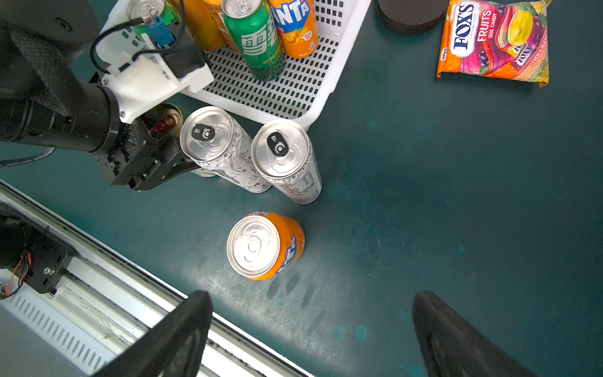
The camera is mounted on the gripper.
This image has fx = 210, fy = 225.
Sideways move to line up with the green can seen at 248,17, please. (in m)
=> Probably 0.079 m left.
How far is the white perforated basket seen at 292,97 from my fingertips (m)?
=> 0.339 m away.
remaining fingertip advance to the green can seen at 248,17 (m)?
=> 0.269 m in the pointing direction.
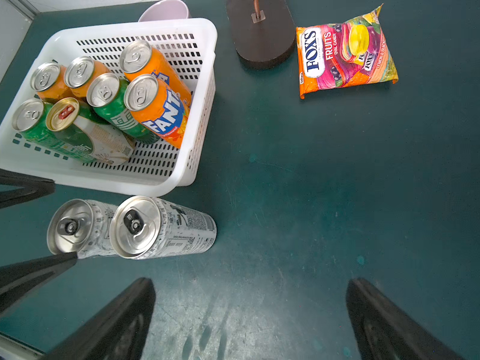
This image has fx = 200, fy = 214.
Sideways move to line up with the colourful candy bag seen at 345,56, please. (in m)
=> Probably 0.163 m right.
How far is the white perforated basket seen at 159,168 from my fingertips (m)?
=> 0.333 m away.
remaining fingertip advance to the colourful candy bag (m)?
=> 0.324 m in the pointing direction.
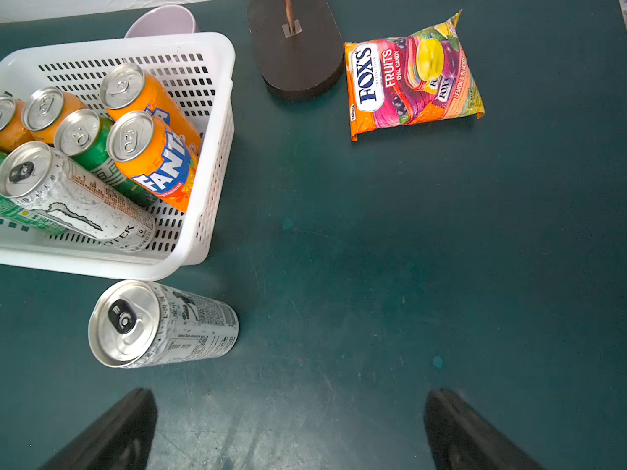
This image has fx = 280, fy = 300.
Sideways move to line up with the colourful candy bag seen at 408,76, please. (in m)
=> Probably 0.150 m right.
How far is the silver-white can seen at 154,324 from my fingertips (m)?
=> 0.132 m away.
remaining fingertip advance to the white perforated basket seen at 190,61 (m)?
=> 0.339 m in the pointing direction.
